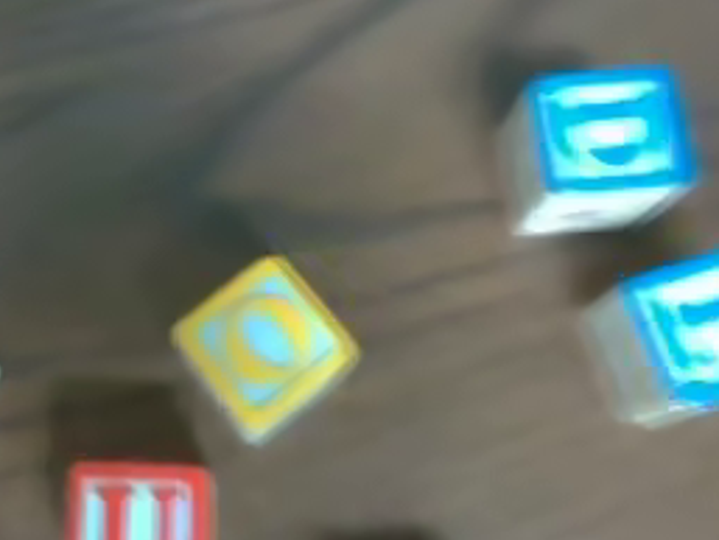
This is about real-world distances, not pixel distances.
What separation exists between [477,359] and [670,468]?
0.169 feet

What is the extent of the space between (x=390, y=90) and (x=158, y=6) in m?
0.069

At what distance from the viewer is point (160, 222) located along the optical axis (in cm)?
23.6

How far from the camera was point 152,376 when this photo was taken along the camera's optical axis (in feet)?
0.738

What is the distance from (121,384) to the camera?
0.223 meters

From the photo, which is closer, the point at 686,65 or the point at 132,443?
the point at 132,443

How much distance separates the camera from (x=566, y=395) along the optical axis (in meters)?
0.238

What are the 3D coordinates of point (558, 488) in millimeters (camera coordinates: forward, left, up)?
(231, -46, -53)

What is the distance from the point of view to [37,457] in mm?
215

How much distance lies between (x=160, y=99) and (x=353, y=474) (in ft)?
0.369

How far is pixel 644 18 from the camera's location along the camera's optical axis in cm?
27.0

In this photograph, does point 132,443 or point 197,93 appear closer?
point 132,443

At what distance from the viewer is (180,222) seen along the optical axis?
237 mm

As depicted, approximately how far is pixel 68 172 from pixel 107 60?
35mm

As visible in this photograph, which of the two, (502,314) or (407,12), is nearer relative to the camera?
(502,314)

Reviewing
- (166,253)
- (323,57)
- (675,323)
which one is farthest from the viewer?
(323,57)

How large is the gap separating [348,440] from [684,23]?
0.149 meters

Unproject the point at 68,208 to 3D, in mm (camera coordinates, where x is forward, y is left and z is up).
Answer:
(234, 78, 17)

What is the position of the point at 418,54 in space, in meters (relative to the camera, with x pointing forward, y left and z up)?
(0.260, -0.015, 0.059)

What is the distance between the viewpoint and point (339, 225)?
243 mm

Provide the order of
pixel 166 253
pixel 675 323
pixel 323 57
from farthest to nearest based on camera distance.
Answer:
pixel 323 57 > pixel 166 253 > pixel 675 323

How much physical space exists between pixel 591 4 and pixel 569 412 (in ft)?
0.374

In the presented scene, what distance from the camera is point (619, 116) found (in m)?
0.224
